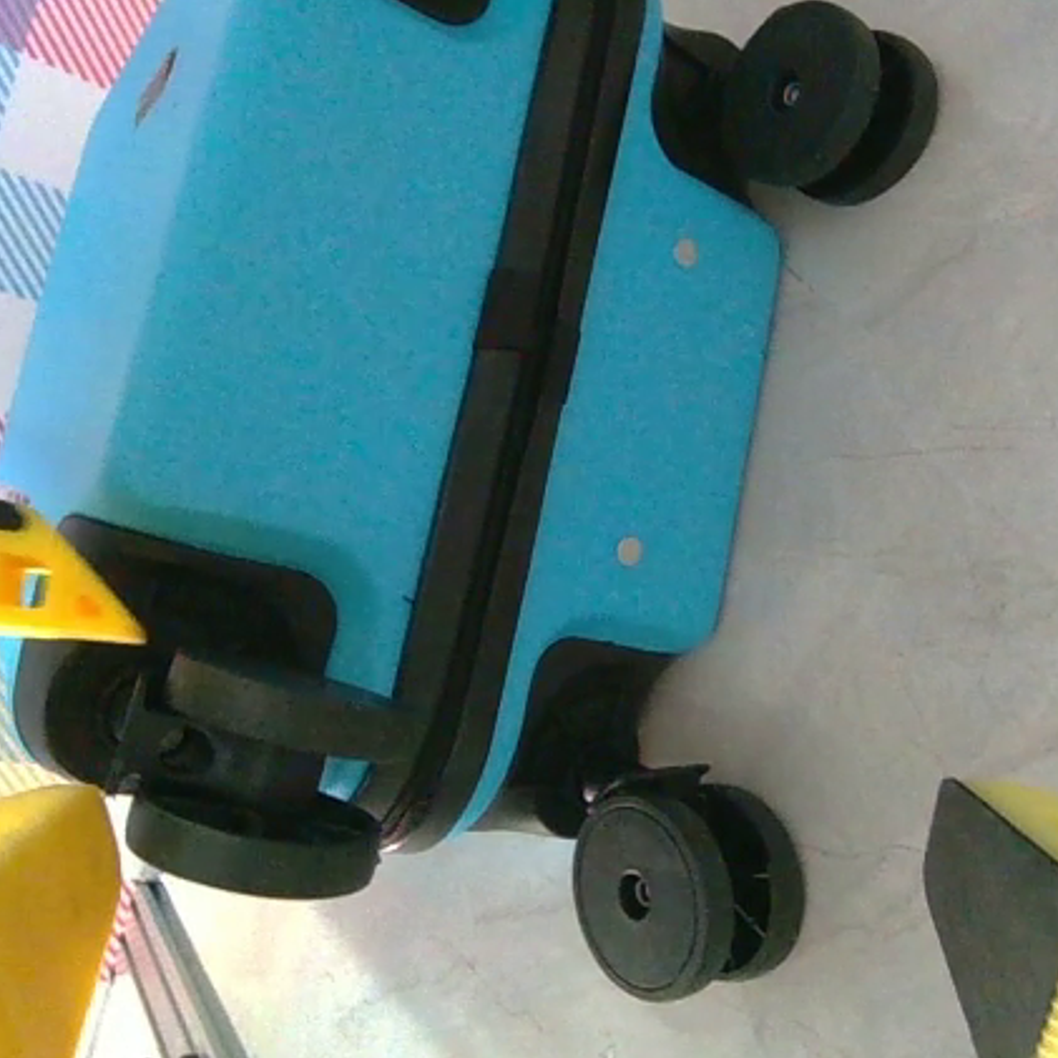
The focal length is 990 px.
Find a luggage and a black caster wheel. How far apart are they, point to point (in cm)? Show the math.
Luggage: at (385, 403), depth ≈ 27.0 cm
Black caster wheel: at (312, 850), depth ≈ 21.1 cm
Gap in the image plane ≈ 10.0 cm
Depth gap = 27.0 − 21.1 = 5.9 cm
Distance = √(gap in the image plane² + depth gap²) = √(10.0² + 5.9²) = 11.6 cm
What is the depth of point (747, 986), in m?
0.298
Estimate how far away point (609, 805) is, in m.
0.297
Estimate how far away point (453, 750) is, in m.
0.278
